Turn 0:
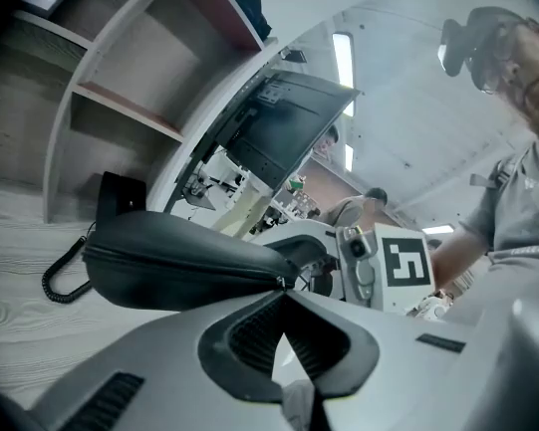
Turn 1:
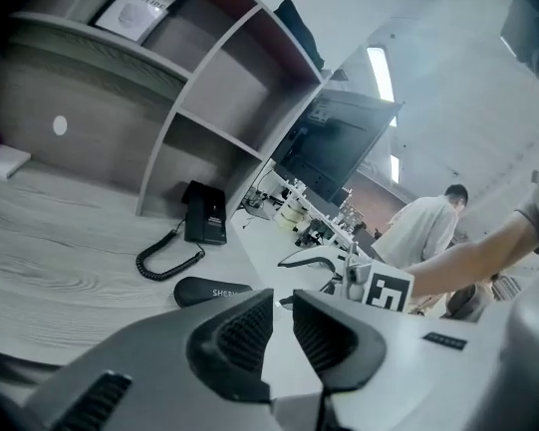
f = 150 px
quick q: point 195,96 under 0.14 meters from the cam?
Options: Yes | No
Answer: No
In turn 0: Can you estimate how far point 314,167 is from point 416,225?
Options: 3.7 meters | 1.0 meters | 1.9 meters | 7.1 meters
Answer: 3.7 meters
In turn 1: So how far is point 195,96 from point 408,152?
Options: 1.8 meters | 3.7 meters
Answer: 3.7 meters
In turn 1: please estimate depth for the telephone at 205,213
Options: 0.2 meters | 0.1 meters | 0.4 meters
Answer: 0.4 meters
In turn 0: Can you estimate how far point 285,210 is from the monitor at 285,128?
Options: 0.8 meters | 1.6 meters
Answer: 1.6 meters
